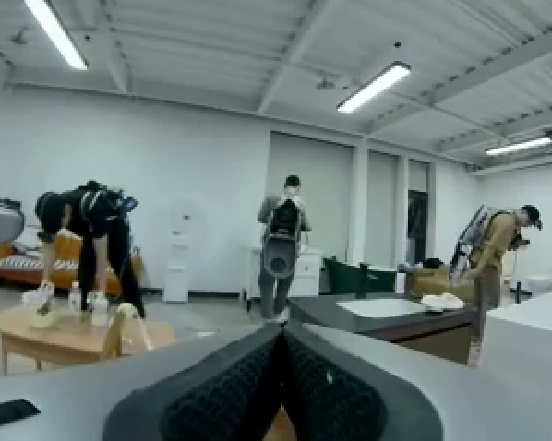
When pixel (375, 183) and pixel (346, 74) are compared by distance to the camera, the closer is pixel (346, 74).
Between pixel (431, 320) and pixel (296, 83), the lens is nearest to pixel (431, 320).
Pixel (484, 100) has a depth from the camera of 9 ft.
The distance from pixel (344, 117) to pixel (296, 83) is 4 ft.
